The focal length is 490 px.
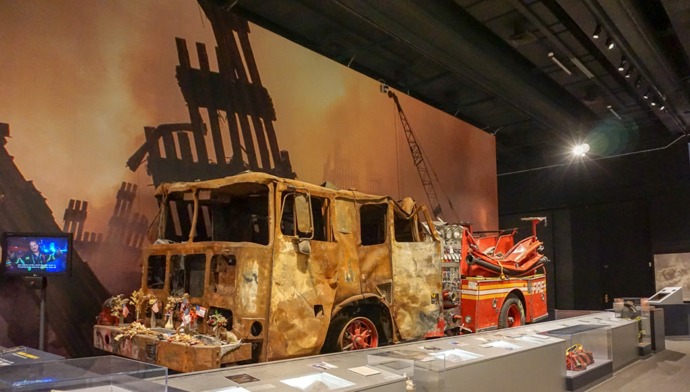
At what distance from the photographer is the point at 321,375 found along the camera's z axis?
343cm

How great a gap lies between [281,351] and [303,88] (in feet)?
14.0

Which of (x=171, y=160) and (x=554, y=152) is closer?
(x=171, y=160)

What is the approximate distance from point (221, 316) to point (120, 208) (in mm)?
2085

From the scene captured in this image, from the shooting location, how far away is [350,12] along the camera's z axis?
6.95m

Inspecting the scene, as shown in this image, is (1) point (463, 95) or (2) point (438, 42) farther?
(1) point (463, 95)

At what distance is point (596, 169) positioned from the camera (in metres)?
14.0

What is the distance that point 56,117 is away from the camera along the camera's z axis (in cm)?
502

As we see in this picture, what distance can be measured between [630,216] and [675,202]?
1326mm

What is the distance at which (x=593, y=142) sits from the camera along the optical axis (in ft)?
45.0

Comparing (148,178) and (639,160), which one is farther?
(639,160)

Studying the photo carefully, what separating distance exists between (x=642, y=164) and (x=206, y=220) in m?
12.1

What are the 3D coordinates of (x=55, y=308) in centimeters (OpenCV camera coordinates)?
(-287, 111, 485)

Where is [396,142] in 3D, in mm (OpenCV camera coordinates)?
(951, -994, 9000)

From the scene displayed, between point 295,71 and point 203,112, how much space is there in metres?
1.74

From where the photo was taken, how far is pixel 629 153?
1334cm

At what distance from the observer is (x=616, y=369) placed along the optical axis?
670 centimetres

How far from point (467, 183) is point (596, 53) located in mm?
3585

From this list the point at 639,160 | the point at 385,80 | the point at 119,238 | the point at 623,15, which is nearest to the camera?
the point at 119,238

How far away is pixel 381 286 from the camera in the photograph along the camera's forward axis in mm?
5621

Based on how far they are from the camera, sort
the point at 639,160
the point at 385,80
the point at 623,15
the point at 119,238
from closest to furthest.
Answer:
the point at 119,238 → the point at 623,15 → the point at 385,80 → the point at 639,160

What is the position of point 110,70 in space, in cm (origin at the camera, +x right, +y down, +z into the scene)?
(-262, -140, 545)

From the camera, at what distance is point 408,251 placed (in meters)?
5.96
